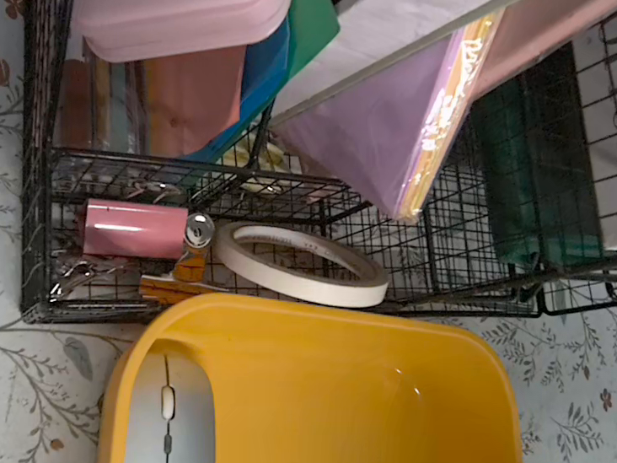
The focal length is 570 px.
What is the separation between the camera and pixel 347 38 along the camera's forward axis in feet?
0.759

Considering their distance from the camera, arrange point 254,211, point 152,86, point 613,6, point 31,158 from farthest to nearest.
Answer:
point 254,211, point 152,86, point 31,158, point 613,6

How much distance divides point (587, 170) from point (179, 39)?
18.3 cm

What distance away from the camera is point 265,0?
8.17 inches

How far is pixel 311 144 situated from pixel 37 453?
19.5cm

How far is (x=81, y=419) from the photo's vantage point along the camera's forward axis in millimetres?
265

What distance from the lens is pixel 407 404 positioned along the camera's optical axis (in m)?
0.379

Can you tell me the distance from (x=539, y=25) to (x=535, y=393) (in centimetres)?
31.5

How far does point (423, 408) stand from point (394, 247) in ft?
0.333

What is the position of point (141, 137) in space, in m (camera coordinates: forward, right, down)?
(0.282, -0.086, -0.045)

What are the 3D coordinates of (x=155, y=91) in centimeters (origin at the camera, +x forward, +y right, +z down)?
(28.6, -8.0, -6.7)

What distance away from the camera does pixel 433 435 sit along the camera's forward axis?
14.98 inches

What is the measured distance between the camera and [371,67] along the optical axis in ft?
0.831

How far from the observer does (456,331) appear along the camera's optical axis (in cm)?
33.5

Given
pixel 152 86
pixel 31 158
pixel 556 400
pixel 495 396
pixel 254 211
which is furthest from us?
pixel 556 400

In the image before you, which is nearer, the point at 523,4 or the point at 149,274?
the point at 523,4

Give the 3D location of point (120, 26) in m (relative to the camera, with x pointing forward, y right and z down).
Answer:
(0.207, -0.071, -0.071)

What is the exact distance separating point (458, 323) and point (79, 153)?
30.3 cm

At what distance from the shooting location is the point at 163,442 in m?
0.255

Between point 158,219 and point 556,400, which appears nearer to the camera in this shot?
point 158,219

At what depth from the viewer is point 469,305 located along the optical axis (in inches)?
17.26

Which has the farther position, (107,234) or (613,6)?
(107,234)

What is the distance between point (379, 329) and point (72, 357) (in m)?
0.162
